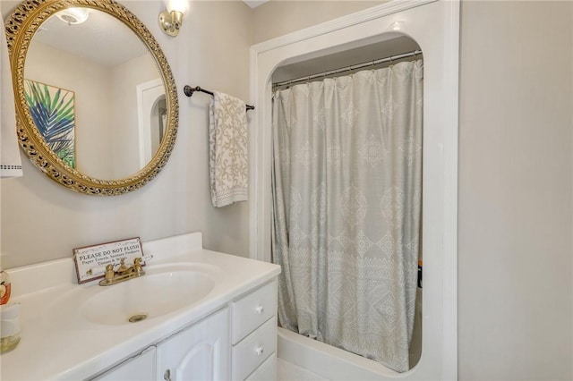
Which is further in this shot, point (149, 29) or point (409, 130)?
point (409, 130)

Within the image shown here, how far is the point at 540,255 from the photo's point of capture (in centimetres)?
104

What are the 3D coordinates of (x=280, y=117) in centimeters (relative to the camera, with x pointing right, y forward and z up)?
(-4, 186, 52)

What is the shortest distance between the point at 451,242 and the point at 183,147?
1.36m

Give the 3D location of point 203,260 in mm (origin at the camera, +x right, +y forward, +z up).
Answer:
(-373, 1172, -317)

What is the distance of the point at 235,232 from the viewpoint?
1646 millimetres

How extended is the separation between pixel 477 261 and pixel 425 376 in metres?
0.62

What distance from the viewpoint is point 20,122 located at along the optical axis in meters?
0.79

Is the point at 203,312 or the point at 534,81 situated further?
the point at 534,81

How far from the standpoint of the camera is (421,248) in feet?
4.87

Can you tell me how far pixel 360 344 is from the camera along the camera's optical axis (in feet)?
5.12

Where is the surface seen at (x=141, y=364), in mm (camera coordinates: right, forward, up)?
(-353, 630, -422)

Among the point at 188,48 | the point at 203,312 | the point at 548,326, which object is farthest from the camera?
the point at 188,48

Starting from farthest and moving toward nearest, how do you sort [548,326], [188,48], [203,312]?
[188,48] → [548,326] → [203,312]

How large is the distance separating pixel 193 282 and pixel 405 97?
1.43 metres

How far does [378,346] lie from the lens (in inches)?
59.5

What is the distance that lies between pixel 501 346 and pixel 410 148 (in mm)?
993

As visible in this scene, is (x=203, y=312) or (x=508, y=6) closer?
(x=203, y=312)

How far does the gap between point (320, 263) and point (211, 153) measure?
0.98m

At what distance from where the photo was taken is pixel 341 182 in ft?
5.38

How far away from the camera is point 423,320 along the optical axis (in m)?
1.25

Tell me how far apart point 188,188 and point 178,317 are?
0.77 m

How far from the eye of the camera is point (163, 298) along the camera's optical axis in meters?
1.02
